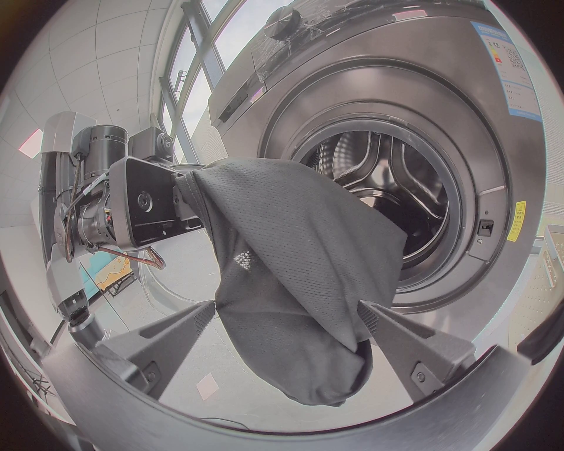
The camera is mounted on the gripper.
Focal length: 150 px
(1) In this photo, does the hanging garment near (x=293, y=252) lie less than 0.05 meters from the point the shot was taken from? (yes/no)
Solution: no
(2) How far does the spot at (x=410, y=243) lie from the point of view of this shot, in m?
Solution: 0.374
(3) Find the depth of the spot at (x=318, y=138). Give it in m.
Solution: 0.207
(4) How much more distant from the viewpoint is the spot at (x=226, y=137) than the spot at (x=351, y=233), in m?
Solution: 0.225
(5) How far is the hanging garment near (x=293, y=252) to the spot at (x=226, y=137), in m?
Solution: 0.378
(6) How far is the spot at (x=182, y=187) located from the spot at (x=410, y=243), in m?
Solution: 0.539
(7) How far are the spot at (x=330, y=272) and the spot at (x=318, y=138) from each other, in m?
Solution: 0.199
